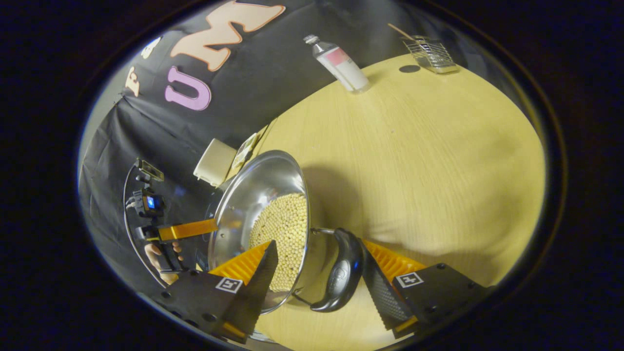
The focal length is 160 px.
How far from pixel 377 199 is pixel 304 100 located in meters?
0.491

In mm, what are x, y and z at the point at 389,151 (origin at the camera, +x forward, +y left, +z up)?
(186, -100, 42)

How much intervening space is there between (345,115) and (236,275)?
0.326 meters

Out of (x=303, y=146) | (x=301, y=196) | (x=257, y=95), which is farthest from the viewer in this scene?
(x=257, y=95)

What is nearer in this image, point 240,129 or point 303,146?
point 303,146

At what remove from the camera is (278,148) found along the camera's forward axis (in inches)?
16.49

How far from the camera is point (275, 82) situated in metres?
0.439

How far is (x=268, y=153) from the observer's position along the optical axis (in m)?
0.230

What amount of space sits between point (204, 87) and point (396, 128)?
720 mm

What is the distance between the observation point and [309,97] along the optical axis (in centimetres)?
47.9

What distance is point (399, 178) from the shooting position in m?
0.161

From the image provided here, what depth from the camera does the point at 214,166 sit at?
668 mm

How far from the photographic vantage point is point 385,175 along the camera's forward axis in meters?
0.175

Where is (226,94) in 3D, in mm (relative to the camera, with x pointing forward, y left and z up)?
(482, 356, 396)

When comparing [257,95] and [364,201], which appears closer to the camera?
[364,201]

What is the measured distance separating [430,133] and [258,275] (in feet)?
0.796

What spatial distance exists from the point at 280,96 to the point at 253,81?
128 mm

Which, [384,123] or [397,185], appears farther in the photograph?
[384,123]

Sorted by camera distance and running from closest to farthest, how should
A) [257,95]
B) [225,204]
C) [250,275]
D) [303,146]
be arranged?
[250,275] → [225,204] → [303,146] → [257,95]

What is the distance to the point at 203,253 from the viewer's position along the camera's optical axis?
351 mm

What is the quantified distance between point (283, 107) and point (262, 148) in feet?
0.694

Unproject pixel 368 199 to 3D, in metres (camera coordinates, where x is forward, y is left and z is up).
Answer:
(0.177, -0.066, -0.026)

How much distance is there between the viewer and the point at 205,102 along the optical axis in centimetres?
50.7
